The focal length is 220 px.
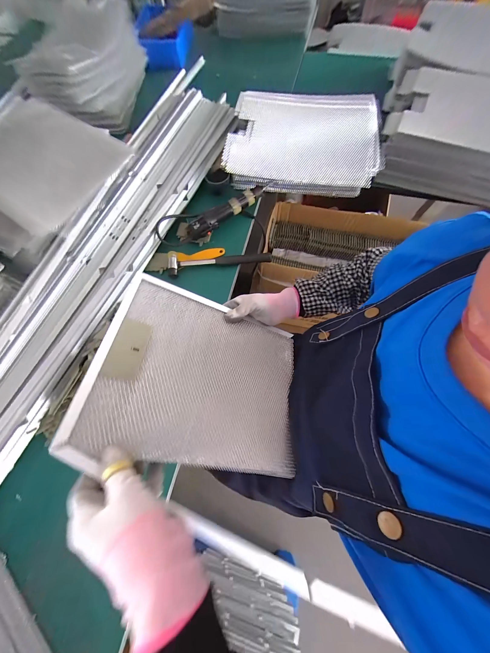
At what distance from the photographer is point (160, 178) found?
55.4cm

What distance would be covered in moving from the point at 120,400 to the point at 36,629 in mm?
419

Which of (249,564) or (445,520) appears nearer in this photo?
(445,520)

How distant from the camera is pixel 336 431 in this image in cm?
23.1

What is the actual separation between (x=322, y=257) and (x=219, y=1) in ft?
2.32

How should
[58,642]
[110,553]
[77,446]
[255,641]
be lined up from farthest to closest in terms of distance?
[255,641] > [58,642] > [77,446] > [110,553]

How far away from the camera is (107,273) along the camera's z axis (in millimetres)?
484

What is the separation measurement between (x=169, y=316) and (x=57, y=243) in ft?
0.96

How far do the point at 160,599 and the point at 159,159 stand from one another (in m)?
0.73

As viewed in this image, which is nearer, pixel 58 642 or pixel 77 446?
pixel 77 446

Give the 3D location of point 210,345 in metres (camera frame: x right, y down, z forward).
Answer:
(-0.059, 0.032, 0.381)

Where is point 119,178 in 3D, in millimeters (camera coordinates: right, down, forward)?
(-261, -309, 467)

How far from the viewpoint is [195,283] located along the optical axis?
563 mm

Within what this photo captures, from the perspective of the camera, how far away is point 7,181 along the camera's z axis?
43.0 centimetres

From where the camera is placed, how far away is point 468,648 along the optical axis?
0.376 ft

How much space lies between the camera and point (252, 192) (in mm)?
547

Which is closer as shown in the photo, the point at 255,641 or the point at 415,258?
the point at 415,258

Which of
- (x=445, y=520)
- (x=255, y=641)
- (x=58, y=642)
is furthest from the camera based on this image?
(x=255, y=641)

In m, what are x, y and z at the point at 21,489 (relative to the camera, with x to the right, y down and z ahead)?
(-0.405, 0.295, 0.405)

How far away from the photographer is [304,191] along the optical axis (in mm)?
585

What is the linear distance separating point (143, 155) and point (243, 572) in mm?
1208

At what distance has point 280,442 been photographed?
37.8 centimetres

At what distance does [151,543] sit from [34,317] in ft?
1.54
